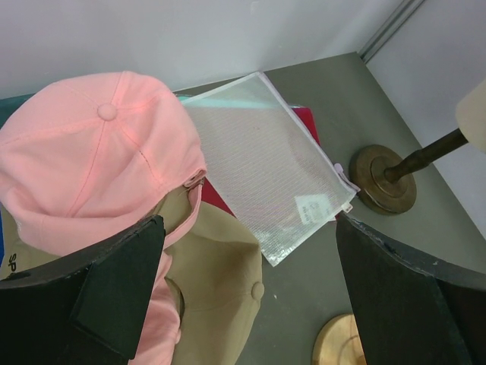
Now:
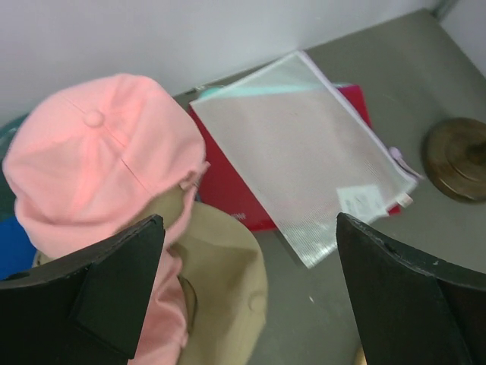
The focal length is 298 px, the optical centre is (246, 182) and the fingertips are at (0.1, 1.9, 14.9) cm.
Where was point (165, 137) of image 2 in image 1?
[178, 137]
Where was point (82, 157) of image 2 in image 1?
[91, 149]
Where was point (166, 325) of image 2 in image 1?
[159, 323]
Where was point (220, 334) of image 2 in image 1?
[218, 327]
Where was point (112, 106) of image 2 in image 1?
[124, 101]
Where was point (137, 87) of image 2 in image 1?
[146, 85]
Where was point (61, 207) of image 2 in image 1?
[61, 201]
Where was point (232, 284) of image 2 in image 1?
[224, 278]
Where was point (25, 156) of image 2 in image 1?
[26, 143]
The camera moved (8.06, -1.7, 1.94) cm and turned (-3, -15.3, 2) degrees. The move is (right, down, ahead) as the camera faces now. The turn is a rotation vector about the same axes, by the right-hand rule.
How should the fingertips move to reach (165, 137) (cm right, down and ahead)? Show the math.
In image 1: (178, 137)
Lens distortion: small
With the camera's turn undone = (178, 137) rotated by (3, 15.3, -2) degrees = (257, 123)
Disparity in x = 257 − 165 = 92 px
Pixels from centre = 257 − 246 = 11 px
Depth = (focal length × move right − pixels from centre × move ahead) / disparity = (298 × 8.06 − 11 × 1.94) / 92 = (2401.88 − 21.34) / 92 = 2380.54 / 92 = 25.9 cm
Right of the camera = (x − centre x) × depth / focal length = (165 − 246) × 25.9 / 298 = -7.0 cm
Down from the camera = (y − centre y) × depth / focal length = (137 − 182) × 25.9 / 298 = -3.9 cm
Offset = (right, down, depth) − fingertips = (-7.0, -3.9, 25.9) − (0.1, 1.9, 14.9) = (-7.1, -5.8, 11.0) cm
Between the fingers? no
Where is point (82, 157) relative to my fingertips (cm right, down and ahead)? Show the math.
In image 1: (91, 149)
Lens distortion: small
With the camera's turn undone = (91, 149) rotated by (3, 15.3, -2) degrees = (180, 141)
Disparity in x = 180 − 82 = 98 px
Pixels from centre = 180 − 246 = -66 px
Depth = (focal length × move right − pixels from centre × move ahead) / disparity = (298 × 8.06 − (-66) × 1.94) / 98 = (2401.88 − (-128.04)) / 98 = 2529.92 / 98 = 25.8 cm
Right of the camera ≈ -14.4 cm
Down from the camera ≈ -2.3 cm
Offset = (right, down, depth) − fingertips = (-14.4, -2.3, 25.8) − (0.1, 1.9, 14.9) = (-14.5, -4.2, 10.9) cm
Between the fingers? no
